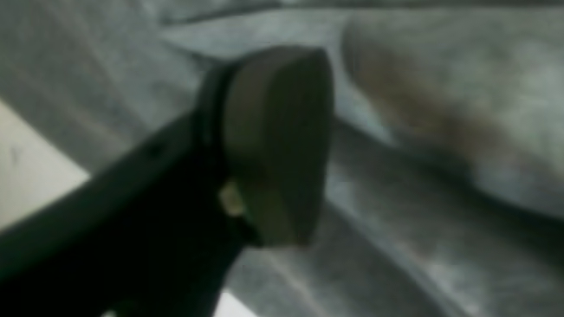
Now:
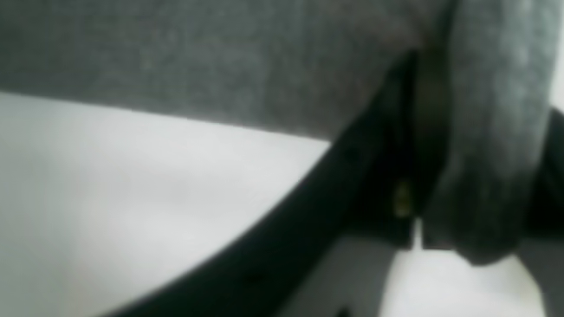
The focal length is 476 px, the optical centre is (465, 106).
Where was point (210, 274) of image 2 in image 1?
on the gripper
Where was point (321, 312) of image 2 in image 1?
on the gripper
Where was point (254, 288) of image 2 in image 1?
on the gripper
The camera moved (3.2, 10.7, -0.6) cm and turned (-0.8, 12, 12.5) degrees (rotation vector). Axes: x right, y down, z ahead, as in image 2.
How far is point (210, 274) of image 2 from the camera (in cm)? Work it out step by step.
Same point in image 1: it moves with the camera, so can't triangulate
Depth by eye ≈ 5.8 cm
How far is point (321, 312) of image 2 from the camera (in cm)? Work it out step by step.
Same point in image 1: it moves with the camera, so can't triangulate
Depth by eye ≈ 6.2 cm
